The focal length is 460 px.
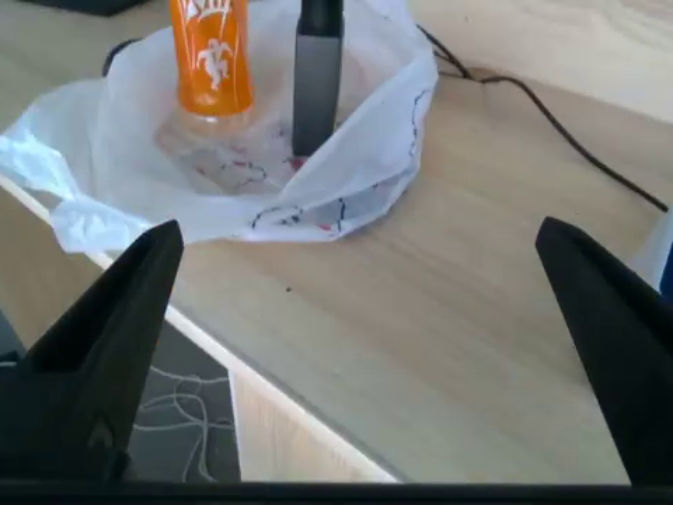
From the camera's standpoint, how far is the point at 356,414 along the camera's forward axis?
0.210m

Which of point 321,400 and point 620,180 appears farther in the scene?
point 620,180

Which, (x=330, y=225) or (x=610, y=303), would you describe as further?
(x=330, y=225)

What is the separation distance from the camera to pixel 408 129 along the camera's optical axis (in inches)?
12.47

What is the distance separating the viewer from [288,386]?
217mm

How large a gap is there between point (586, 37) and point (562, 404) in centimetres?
41.7

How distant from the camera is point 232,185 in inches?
12.59

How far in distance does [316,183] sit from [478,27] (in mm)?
387

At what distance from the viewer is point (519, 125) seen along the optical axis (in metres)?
0.437

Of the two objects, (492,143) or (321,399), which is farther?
(492,143)

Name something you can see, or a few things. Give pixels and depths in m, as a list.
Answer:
- bag (93, 167): 0.273 m
- orange bottle (215, 56): 0.335 m
- pump bottle (318, 70): 0.311 m

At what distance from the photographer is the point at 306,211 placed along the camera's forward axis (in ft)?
0.900

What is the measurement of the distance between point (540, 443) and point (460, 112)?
1.078 feet

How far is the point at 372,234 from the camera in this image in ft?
0.983

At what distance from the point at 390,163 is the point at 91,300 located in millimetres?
243

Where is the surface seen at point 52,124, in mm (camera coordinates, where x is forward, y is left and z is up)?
(276, 173, 78)

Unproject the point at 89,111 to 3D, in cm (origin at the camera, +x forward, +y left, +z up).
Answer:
(30.8, 16.8, 9.6)

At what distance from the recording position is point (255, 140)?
0.362 metres
